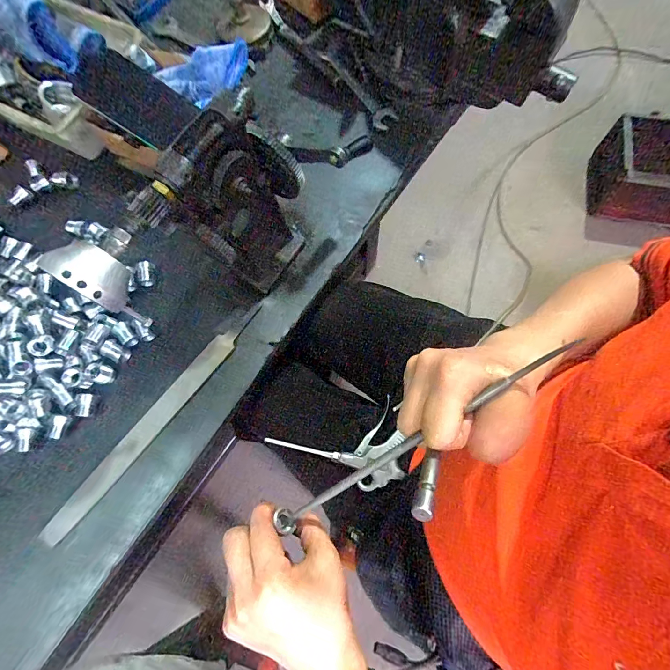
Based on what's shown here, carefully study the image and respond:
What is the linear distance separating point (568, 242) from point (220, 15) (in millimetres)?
1061

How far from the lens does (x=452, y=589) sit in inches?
13.01

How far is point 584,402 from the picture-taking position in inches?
9.69

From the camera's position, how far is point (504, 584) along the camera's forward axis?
25.9cm

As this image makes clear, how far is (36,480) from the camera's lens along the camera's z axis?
36.3cm

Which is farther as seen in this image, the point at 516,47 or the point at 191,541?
the point at 191,541

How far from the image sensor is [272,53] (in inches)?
20.07

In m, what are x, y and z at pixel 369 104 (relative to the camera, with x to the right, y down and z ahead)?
(0.047, -0.312, 0.491)

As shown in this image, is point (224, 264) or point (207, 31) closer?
point (224, 264)

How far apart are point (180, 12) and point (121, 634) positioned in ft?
3.782

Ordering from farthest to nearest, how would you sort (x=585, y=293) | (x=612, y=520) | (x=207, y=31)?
(x=207, y=31)
(x=585, y=293)
(x=612, y=520)

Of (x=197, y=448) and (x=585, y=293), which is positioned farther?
(x=197, y=448)

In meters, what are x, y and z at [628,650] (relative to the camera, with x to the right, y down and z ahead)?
(0.135, 0.145, 0.161)

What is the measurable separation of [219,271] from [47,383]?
0.206 metres

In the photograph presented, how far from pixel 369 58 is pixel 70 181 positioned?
41.9 centimetres

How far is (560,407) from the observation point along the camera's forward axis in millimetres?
268

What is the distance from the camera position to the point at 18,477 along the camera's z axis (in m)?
0.364

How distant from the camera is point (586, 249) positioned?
109.1 centimetres

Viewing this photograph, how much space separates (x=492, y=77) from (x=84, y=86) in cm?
50.0

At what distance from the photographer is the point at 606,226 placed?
3.564 ft

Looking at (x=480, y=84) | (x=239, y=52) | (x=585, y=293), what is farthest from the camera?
(x=480, y=84)

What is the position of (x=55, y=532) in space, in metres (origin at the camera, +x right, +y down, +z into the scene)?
(-0.269, 0.190, 0.353)

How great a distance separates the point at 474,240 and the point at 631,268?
2.654ft
